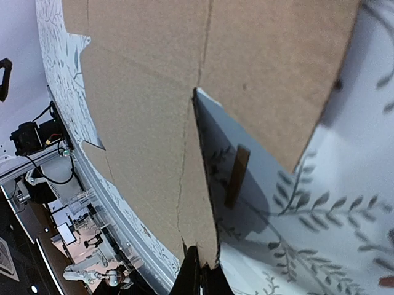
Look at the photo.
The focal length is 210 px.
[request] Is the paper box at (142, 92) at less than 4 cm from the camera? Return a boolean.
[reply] False
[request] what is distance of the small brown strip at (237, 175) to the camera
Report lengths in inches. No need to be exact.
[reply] It's 3 in away.
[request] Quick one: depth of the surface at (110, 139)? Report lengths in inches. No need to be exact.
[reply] It's 7 in away.
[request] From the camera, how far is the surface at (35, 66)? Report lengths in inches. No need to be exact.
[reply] The surface at (35, 66) sits about 21 in away.
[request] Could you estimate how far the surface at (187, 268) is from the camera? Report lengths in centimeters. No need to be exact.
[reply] Somewhere near 7 cm.
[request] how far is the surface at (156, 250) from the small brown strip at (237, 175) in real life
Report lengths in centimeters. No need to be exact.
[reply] It comes to 20 cm.
